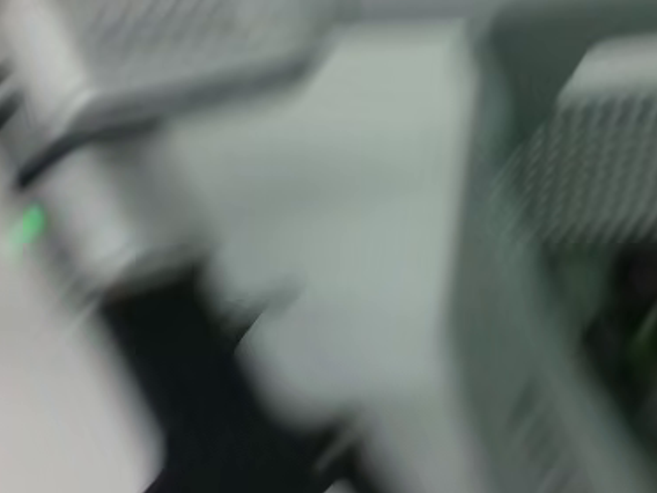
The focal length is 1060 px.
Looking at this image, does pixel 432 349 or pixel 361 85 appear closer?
pixel 432 349

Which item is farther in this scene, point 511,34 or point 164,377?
point 511,34

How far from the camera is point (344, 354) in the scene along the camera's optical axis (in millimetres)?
520

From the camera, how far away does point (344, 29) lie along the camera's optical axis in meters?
0.691

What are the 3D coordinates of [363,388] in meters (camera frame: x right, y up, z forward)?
(0.017, -0.067, 0.508)

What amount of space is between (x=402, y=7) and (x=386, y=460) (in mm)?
362

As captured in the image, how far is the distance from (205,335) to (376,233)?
23.4 cm

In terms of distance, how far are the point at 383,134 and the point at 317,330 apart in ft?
0.487

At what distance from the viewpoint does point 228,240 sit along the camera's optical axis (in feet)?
1.866

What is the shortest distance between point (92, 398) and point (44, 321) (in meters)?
0.053

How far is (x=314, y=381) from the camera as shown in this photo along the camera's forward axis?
1.673ft

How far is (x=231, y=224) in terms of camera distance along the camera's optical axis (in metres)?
0.576

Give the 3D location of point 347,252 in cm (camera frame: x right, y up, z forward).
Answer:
(1.0, -0.3, 56.4)

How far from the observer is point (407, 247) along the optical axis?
22.30 inches

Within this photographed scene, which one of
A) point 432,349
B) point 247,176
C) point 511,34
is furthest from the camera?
point 247,176

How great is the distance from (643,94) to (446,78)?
0.173 meters

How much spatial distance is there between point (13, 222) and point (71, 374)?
10.5 cm

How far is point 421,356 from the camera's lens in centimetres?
52.0

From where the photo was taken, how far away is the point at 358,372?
514 millimetres

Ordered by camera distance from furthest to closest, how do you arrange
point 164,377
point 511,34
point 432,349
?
1. point 432,349
2. point 511,34
3. point 164,377

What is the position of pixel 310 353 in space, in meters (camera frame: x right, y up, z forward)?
(-0.009, -0.052, 0.521)

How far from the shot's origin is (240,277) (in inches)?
21.71
